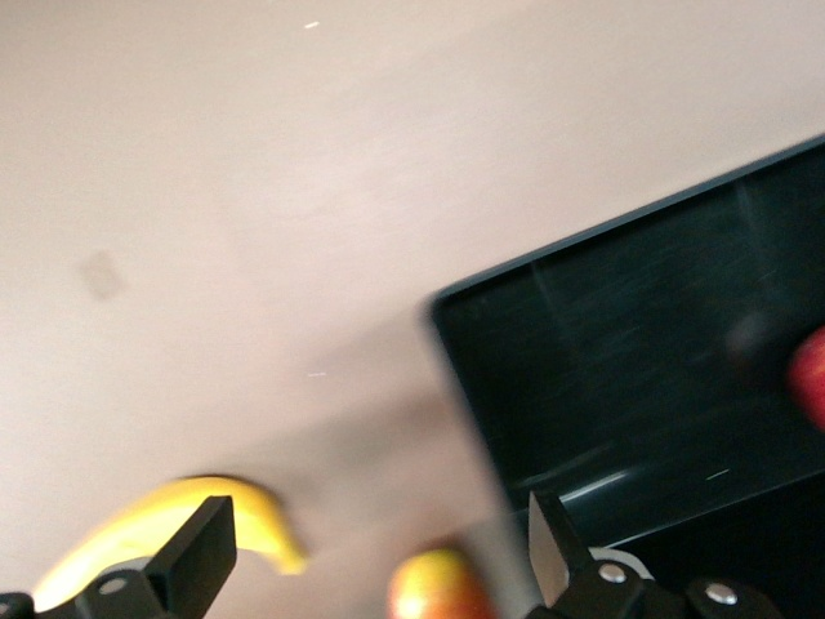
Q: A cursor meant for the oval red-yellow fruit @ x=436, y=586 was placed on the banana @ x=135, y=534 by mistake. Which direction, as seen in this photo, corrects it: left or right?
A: right
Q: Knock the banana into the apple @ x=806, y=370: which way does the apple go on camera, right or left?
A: right
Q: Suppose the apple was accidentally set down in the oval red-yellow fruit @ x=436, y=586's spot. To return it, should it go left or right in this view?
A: right
